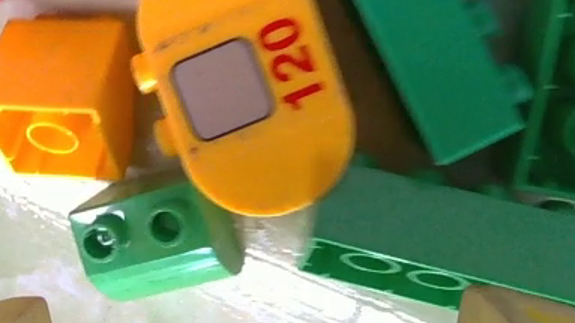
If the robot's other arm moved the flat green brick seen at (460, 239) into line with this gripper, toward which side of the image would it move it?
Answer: left
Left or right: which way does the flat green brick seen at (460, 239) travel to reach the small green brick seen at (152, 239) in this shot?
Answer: left
